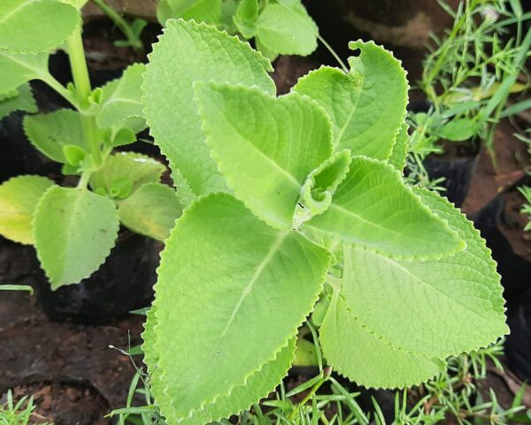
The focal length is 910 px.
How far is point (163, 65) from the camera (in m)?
0.393
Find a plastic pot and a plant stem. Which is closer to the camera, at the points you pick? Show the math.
Plastic pot: at (107, 284), depth: about 58.1 cm
Plant stem: at (84, 92), depth: about 52.0 cm
Compare the depths: 52.0 < 58.1
Closer: plant stem
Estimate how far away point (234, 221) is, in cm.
38.0
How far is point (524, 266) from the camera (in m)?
0.721
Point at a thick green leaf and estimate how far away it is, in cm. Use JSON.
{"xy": [227, 299], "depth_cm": 36.8}
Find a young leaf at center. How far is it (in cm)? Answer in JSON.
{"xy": [265, 145], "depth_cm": 35.6}
